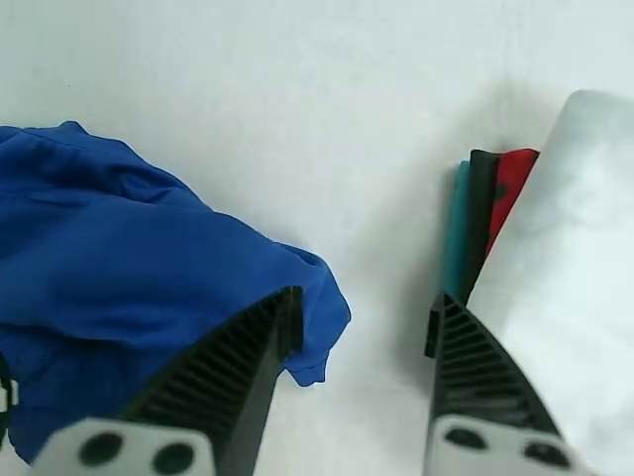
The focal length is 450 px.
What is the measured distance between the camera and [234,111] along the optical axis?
252 millimetres

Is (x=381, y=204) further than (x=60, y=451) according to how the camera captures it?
Yes

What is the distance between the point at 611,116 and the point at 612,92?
7.0 cm

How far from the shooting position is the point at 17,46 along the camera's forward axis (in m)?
0.256

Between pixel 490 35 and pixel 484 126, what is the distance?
0.050 metres

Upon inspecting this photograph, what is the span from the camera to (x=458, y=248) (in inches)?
9.15

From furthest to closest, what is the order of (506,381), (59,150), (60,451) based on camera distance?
1. (59,150)
2. (506,381)
3. (60,451)

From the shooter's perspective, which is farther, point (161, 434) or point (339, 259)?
point (339, 259)

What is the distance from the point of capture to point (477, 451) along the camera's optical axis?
72 millimetres

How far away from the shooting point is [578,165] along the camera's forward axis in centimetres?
18.1

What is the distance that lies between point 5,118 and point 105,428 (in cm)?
25.6

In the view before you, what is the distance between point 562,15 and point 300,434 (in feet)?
0.888

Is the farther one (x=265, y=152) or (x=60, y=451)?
(x=265, y=152)

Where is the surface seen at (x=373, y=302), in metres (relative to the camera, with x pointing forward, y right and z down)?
(0.248, 0.026, 0.036)

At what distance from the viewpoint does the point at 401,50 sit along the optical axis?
0.247 meters

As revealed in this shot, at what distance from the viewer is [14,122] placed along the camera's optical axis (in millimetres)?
257

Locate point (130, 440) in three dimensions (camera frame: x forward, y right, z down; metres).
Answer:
(0.073, -0.032, 0.033)

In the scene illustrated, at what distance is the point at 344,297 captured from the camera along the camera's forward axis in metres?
0.234

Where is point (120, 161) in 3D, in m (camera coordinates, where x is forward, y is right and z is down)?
(0.224, -0.103, -0.039)

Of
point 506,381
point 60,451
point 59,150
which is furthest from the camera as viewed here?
point 59,150

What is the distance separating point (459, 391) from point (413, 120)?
0.608 feet

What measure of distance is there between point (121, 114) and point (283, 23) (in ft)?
0.345

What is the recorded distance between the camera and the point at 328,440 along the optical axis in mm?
249
